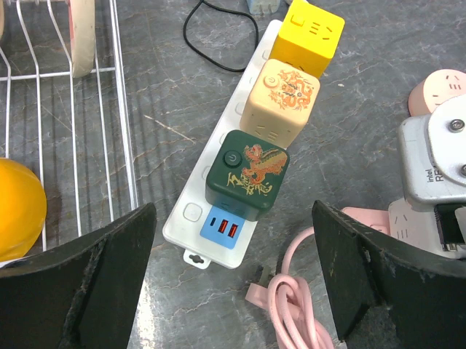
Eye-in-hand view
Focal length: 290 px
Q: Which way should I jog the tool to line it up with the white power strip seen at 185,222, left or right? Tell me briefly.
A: Left, no doubt.
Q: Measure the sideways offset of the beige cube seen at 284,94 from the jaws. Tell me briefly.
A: Something like 1.7 in to the right.
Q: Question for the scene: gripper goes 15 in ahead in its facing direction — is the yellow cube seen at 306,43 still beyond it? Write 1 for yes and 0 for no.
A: 0
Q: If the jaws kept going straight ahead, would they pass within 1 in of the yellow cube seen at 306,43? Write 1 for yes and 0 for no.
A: 0
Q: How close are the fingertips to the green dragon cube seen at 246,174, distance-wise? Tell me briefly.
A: Close to 3.1 in.
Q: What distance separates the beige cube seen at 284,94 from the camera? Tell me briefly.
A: The beige cube seen at 284,94 sits about 10.0 in away.
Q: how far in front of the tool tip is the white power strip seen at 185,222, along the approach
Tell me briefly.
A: Roughly 2.1 in ahead of the tips.
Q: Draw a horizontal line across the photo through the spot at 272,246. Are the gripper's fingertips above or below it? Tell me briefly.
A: In the photo, the gripper's fingertips are above the spot at 272,246.
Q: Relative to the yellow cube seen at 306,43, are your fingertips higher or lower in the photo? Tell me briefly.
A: The fingertips are lower in the photo.
